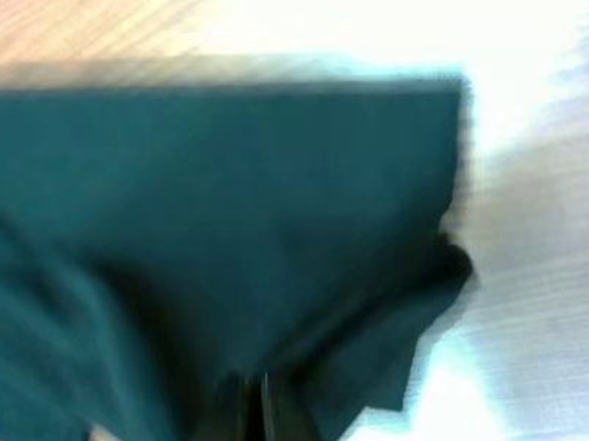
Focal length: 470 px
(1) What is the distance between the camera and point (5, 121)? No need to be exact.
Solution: 28cm
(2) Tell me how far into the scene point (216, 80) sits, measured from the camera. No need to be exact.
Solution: 24cm
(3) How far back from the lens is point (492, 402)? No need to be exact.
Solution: 24cm
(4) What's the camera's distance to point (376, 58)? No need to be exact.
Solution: 22cm
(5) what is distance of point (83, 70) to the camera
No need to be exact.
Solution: 26cm
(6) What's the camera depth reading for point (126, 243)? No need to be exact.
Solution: 28cm
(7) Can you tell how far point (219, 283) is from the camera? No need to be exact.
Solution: 27cm
